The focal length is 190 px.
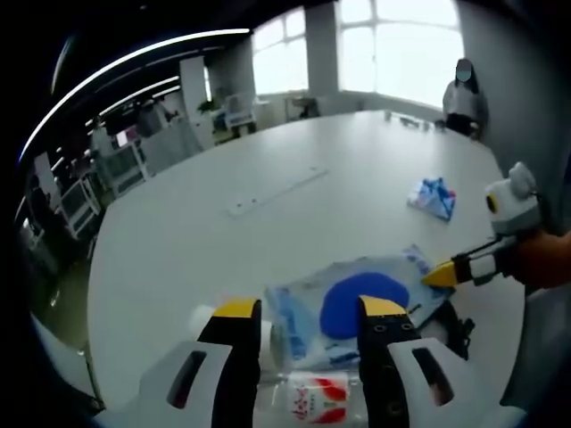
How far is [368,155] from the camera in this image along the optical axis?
582 millimetres

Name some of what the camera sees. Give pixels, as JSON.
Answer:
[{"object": "bottle", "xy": [307, 397]}]

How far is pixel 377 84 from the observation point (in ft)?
6.088

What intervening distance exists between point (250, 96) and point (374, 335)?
3.178m

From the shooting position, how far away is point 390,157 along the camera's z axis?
570 mm

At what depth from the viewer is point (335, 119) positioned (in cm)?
109.7

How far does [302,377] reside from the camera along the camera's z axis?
11.7 centimetres

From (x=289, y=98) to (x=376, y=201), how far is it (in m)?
2.926

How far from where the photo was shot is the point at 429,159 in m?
0.577

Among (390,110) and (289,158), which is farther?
(390,110)

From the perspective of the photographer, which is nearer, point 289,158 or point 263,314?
point 263,314

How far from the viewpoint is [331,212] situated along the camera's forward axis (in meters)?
0.361

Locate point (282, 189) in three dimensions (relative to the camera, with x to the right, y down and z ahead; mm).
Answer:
(-50, -71, 439)

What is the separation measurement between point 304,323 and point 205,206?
352 millimetres

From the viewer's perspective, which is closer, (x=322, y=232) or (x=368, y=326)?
(x=368, y=326)

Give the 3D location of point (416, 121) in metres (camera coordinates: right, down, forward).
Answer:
(0.837, -0.732, 1.095)

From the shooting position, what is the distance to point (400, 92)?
5.630ft

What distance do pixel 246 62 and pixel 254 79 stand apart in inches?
22.45
